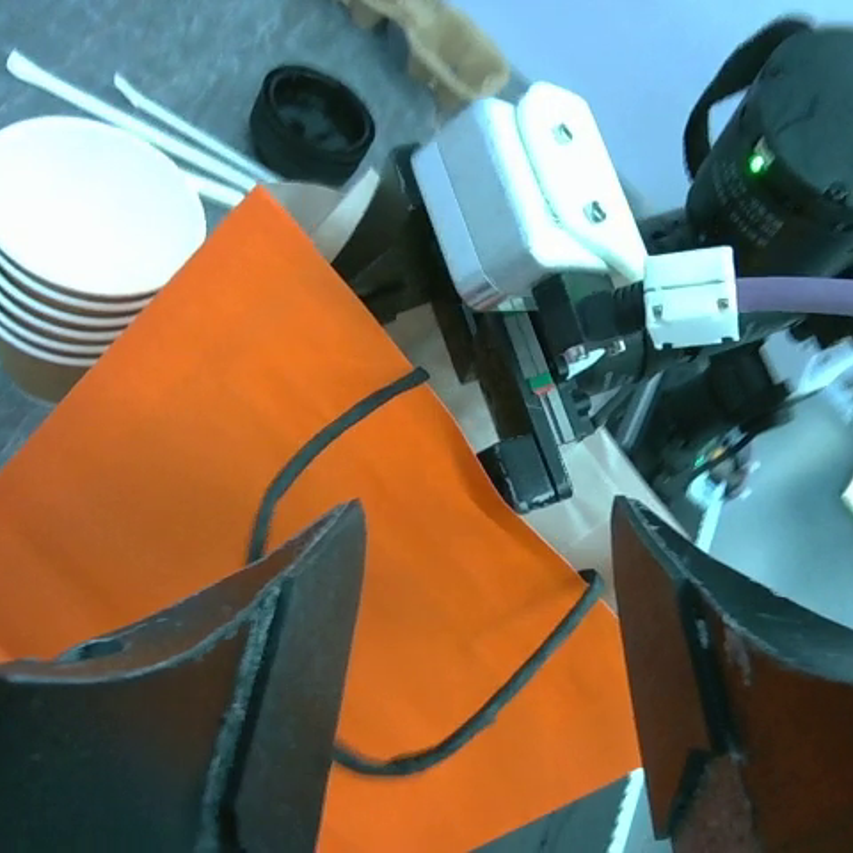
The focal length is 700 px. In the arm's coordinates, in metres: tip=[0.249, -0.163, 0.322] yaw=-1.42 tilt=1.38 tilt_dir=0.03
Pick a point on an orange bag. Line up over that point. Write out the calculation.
Orange bag: at (150, 470)
Spot straight below the gripper: (206, 679)
Error right in the picture ≈ -0.061 m
Error up in the picture ≈ 0.038 m
Picture right, in the arm's axes = (cos(yaw), sin(yaw)) = (cos(-1.42), sin(-1.42)) = (0.150, -0.989)
Picture up, in the arm's axes = (-sin(yaw), cos(yaw)) = (0.989, 0.150)
Move = error right * picture right + error up * picture up = -0.061 * (0.150, -0.989) + 0.038 * (0.989, 0.150) = (0.028, 0.066) m
Target = tip + move = (0.249, -0.163) + (0.028, 0.066) = (0.277, -0.097) m
Length of the move = sqrt(0.028^2 + 0.066^2) = 0.072 m
Lined up to begin with (within 0.02 m)? 0.072 >= 0.02, so no
